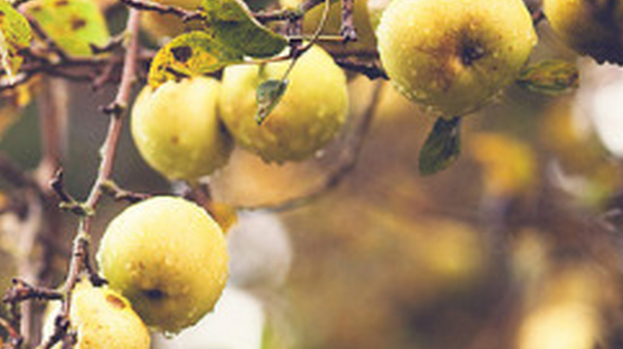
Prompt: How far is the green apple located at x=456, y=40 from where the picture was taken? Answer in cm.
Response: Around 54.9cm

